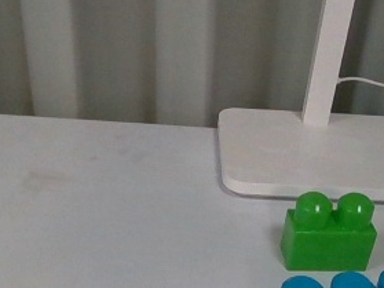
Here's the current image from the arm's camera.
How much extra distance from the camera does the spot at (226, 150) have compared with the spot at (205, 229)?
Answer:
Depth difference is 9.3 cm.
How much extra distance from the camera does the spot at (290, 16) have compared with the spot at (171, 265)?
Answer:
Depth difference is 23.1 cm.
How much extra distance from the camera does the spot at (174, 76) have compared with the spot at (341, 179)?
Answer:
Depth difference is 15.2 cm.
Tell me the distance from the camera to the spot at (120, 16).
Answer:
About 66.7 cm.
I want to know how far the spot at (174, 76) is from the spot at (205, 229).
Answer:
About 25.6 cm.
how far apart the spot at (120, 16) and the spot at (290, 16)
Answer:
I'd say 19.8 cm.
